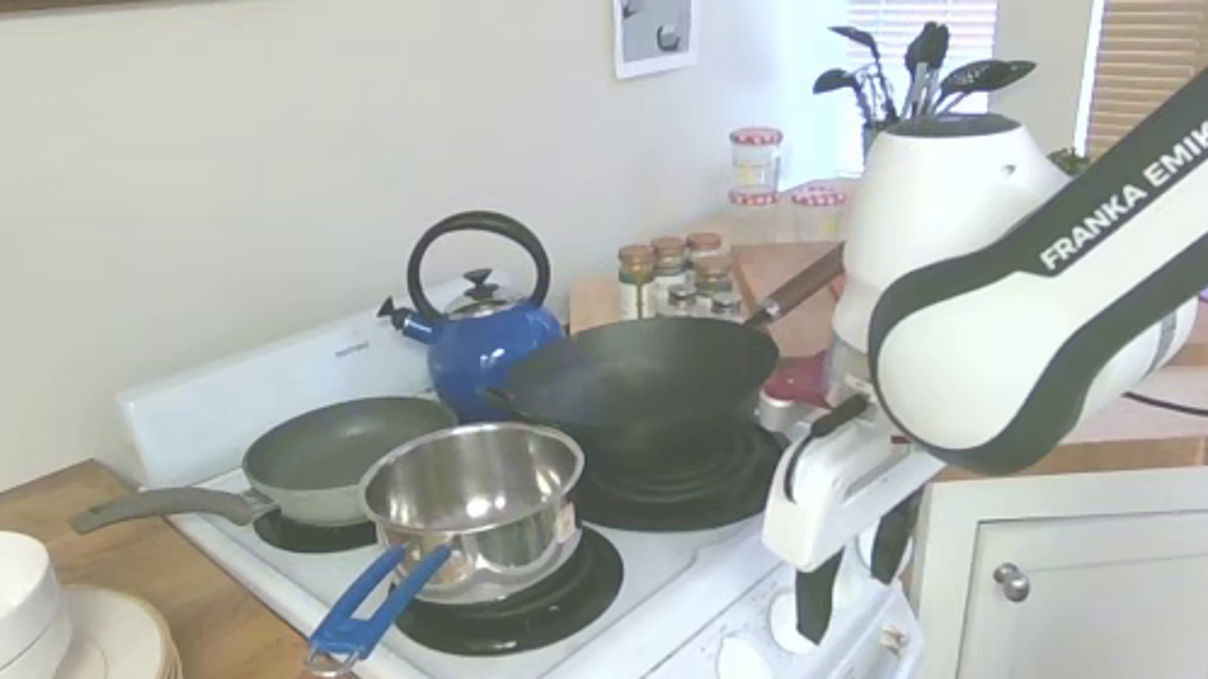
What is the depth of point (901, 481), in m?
0.61
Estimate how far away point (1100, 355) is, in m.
0.38
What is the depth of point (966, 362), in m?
0.40
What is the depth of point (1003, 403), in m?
0.40
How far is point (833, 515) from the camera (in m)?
0.56
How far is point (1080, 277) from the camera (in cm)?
37.0
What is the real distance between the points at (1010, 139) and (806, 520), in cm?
23.1
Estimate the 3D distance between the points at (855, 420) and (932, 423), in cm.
14.3
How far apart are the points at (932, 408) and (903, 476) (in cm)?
20.6
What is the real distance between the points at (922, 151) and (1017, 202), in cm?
5.3
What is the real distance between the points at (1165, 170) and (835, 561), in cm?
33.4
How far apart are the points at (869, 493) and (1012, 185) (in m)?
0.20
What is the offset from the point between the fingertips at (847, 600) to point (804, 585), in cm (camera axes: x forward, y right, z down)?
-4.1, -4.1, -2.0
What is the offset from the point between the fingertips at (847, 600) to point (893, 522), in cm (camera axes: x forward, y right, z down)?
-0.8, 3.0, -5.7
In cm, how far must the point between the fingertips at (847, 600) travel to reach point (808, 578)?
6.9
